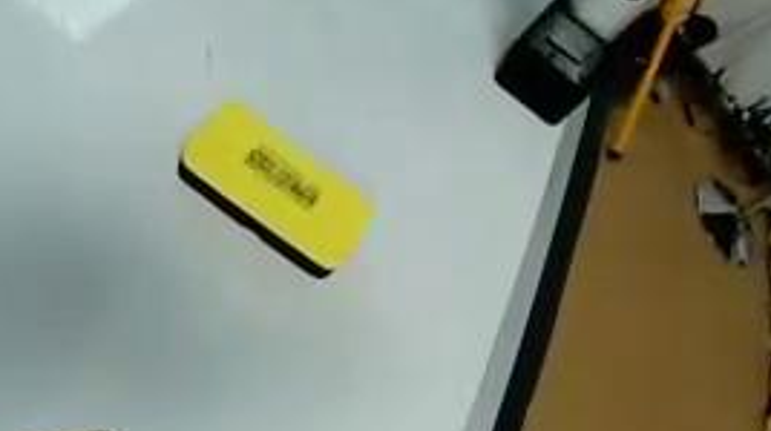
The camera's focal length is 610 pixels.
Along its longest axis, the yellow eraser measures eleven centimetres.
